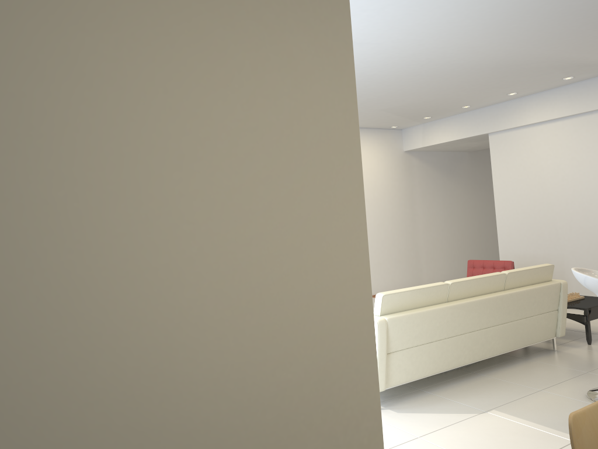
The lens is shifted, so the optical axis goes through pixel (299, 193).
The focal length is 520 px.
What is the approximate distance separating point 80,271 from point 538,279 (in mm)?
4885

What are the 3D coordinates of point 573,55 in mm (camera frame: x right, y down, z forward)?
(3102, -1564, 5837)

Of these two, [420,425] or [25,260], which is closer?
[25,260]

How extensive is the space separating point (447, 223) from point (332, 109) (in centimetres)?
910

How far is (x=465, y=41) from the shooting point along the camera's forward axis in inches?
201

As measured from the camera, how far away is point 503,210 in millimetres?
8375

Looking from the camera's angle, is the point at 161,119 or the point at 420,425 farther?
the point at 420,425

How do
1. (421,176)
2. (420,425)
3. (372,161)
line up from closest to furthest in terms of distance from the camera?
(420,425), (372,161), (421,176)

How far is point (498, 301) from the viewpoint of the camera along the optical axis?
15.8ft

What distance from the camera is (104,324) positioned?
5.10 feet

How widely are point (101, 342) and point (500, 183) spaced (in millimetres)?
7899

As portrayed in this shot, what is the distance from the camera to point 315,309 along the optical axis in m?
1.95

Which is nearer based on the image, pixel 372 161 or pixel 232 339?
pixel 232 339

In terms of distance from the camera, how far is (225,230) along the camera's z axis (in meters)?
1.78

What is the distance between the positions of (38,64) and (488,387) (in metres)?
4.33

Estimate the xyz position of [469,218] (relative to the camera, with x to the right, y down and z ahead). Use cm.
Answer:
(362, 52, 1099)

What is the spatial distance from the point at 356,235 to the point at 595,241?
638cm

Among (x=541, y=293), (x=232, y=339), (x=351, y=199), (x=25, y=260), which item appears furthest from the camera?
(x=541, y=293)

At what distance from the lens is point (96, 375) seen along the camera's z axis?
153cm

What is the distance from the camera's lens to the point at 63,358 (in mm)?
1488

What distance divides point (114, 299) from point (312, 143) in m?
0.91

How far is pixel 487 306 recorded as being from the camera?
15.5ft

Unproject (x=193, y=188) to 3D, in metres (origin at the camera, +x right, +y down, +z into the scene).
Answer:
(-0.35, -0.02, 1.73)
